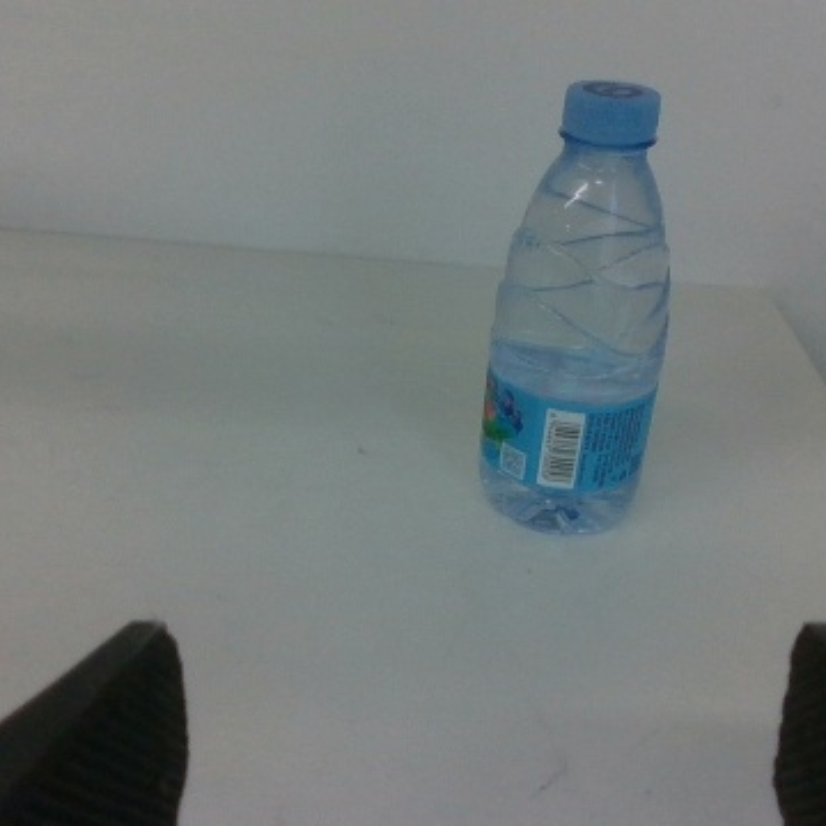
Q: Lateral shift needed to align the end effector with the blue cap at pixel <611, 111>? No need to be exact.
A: 2in right
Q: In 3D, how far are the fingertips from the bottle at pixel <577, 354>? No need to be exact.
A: 10in
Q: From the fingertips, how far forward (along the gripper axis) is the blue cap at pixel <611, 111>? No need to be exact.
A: 10in
